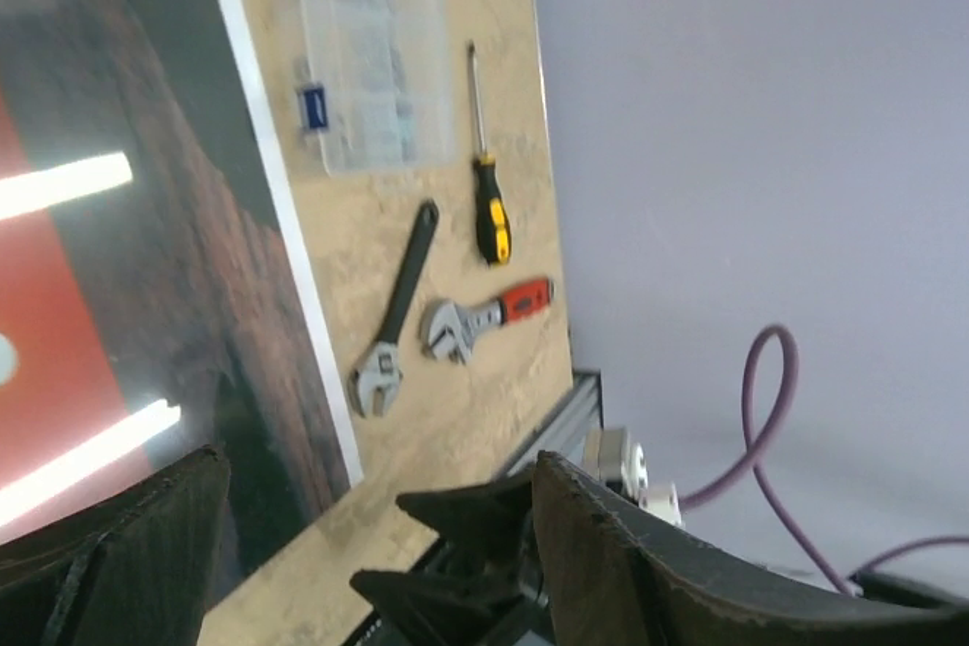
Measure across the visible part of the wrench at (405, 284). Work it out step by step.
Actual size ~ 19.0 cm
Endpoints: (366, 415), (431, 199)
Apparent size = sqrt((431 - 366)**2 + (415 - 199)**2) = 226 px
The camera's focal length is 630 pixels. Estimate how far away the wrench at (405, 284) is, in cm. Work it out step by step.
Depth = focal length * actual size / apparent size = 630 * 19.0 / 226 = 53.0 cm
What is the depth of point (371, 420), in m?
0.508
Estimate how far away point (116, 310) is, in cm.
32.9
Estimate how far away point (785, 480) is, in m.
0.778
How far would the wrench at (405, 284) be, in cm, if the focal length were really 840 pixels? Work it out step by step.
Depth = focal length * actual size / apparent size = 840 * 19.0 / 226 = 70.6 cm
